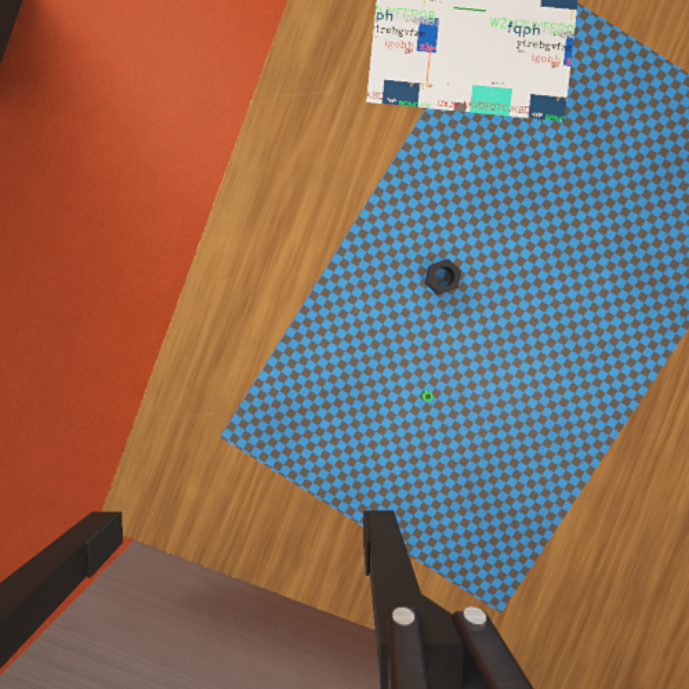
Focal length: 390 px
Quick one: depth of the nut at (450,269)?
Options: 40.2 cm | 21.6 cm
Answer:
40.2 cm
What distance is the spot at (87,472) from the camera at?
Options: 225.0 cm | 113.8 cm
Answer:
113.8 cm
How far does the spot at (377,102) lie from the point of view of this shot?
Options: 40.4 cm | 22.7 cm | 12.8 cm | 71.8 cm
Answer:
40.4 cm
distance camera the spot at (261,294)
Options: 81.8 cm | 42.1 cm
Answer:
42.1 cm
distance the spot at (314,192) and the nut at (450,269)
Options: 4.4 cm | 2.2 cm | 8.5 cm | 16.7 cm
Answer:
16.7 cm
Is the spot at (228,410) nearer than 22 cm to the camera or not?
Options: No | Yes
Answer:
No
